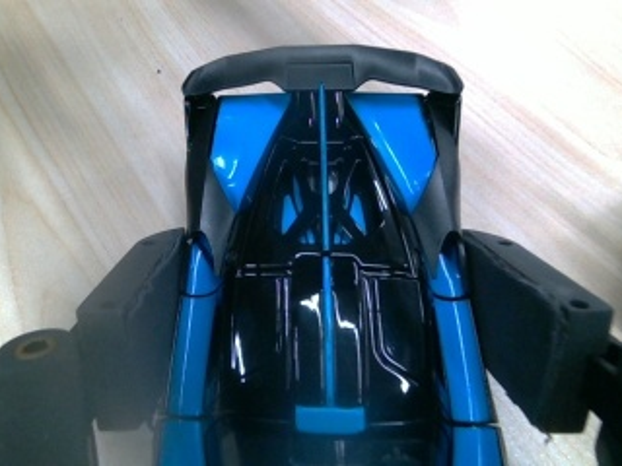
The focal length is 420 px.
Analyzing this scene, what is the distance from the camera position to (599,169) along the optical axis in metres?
0.135

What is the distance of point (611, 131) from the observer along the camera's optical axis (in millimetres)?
142

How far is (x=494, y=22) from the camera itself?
0.541ft

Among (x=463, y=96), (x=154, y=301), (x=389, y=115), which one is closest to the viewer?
(x=154, y=301)

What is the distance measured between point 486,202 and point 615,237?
0.036 metres

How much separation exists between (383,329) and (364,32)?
0.418 feet

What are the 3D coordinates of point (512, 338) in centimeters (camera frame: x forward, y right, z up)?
(7.2, 3.3, -1.8)

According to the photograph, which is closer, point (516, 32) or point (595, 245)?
point (595, 245)

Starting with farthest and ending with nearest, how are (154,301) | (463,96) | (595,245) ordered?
(463,96)
(595,245)
(154,301)

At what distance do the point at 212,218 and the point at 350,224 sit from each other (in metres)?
0.027

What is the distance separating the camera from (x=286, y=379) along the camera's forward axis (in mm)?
73

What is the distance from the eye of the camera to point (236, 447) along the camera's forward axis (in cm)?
7.2

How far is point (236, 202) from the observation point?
0.275 ft

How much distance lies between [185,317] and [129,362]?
0.016 m

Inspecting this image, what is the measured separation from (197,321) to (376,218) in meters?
0.039

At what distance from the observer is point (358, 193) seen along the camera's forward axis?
0.279ft

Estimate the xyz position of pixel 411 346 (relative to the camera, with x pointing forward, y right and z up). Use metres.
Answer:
(0.076, 0.018, -0.020)

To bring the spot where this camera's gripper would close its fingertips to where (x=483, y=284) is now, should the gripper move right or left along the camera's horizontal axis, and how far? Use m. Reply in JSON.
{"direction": "right", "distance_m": 0.030}

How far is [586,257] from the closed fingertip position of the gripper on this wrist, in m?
0.076

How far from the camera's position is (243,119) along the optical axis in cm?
9.0

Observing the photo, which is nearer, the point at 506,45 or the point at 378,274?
the point at 378,274

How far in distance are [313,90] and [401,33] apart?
0.089 m

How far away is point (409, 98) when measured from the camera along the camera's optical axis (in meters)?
0.092

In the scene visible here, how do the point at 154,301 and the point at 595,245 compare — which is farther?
the point at 595,245

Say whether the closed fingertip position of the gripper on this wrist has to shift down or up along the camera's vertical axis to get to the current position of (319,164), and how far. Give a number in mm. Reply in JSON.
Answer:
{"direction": "up", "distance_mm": 20}

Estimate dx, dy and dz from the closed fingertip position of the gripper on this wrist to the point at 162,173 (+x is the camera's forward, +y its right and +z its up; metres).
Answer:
(0.019, -0.049, 0.025)

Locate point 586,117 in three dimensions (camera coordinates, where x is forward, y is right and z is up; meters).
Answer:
(0.145, 0.090, 0.038)
